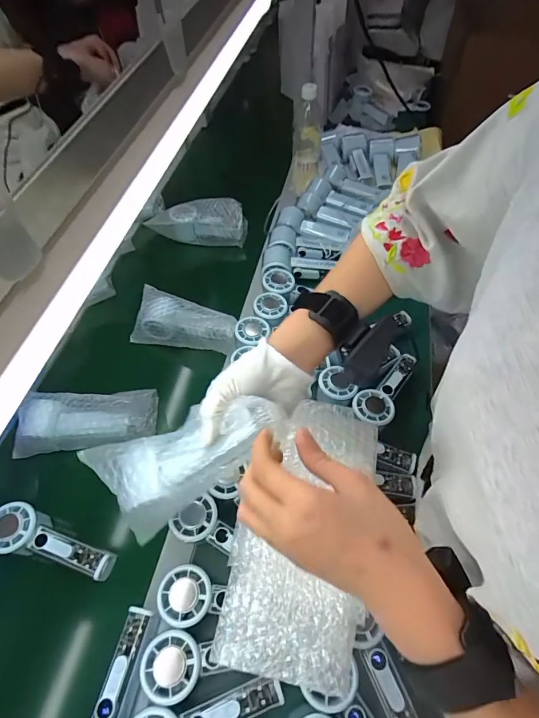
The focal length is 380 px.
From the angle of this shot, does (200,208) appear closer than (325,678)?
No

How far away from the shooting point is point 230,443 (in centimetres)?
29.9

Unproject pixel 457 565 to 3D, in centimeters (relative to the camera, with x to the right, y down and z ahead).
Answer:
(12.7, 14.0, 25.4)

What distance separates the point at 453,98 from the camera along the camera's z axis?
4.716 ft

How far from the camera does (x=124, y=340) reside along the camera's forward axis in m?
0.74

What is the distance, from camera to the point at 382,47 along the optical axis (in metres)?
1.28

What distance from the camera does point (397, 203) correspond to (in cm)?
33.8

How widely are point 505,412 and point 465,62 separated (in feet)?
5.61

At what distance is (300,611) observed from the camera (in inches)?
14.03

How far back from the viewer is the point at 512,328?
0.616 feet

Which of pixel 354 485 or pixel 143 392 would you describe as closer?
pixel 354 485

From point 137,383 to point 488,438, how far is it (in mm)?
720

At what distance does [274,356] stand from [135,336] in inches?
16.98

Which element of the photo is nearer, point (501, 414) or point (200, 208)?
point (501, 414)

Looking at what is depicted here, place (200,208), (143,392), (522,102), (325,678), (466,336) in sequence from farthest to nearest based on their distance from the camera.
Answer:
(200,208) → (143,392) → (325,678) → (522,102) → (466,336)

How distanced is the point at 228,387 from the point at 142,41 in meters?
1.38

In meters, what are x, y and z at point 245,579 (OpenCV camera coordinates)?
(-0.025, 0.225, 0.381)

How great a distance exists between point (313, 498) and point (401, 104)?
126.2 cm

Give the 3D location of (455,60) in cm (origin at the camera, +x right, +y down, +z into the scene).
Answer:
(63.9, -103.2, 132.5)

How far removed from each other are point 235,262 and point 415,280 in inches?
23.36

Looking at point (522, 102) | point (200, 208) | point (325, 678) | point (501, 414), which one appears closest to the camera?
point (501, 414)

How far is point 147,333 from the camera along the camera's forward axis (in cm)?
65.5

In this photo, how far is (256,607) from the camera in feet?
1.19
